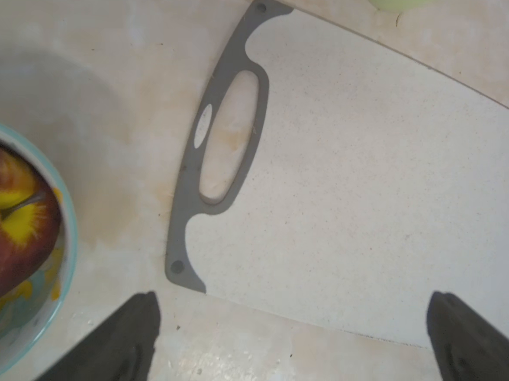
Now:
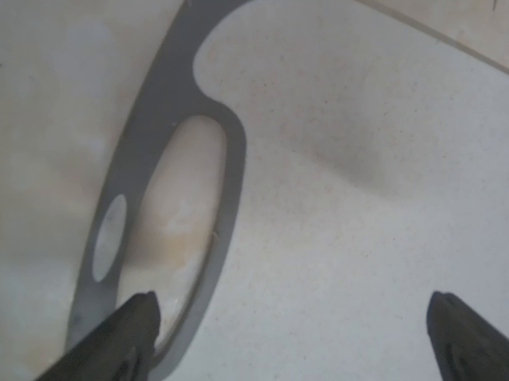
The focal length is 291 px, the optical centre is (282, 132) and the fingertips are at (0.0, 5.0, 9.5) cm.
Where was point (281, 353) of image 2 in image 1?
[289, 208]
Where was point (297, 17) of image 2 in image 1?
[293, 26]
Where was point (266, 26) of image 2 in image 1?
[278, 29]
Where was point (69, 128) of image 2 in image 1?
[187, 73]
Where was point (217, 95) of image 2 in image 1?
[255, 60]
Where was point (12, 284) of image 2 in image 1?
[154, 147]
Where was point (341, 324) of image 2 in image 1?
[323, 195]
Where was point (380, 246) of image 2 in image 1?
[343, 148]
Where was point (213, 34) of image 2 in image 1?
[254, 32]
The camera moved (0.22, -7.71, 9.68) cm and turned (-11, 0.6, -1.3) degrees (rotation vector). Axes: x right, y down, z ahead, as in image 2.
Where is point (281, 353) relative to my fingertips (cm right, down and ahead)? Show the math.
In image 1: (289, 208)
Lens distortion: small
With the camera's turn undone = (289, 208) rotated by (11, -0.6, 1.3) degrees = (285, 151)
Disparity in y = 151 - 353 = -202 px
Pixels from centre = 151 - 132 = 19 px
Depth = (focal length * move down - pixels from centre * move ahead) / disparity = (291 * (-7.71) - 19 * 9.68) / (-202) = (-2243.61 - 183.92) / (-202) = -2427.53 / (-202) = 12.0 cm
Right of the camera ≈ -0.1 cm
Down from the camera ≈ 8.5 cm
Offset = (right, down, depth) - fingertips = (-0.1, 8.5, 12.0) - (0.0, 5.0, 9.5) = (-0.1, 3.5, 2.5) cm
Between the fingers? no
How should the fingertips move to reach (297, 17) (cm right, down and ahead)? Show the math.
In image 1: (293, 26)
Lens distortion: small, but non-square pixels can throw off triangulation
Depth ≈ 10.6 cm
Right of the camera ≈ 0.6 cm
Down from the camera ≈ -3.9 cm
Offset = (right, down, depth) - fingertips = (0.6, -3.9, 10.6) - (0.0, 5.0, 9.5) = (0.6, -8.9, 1.1) cm
Between the fingers? no
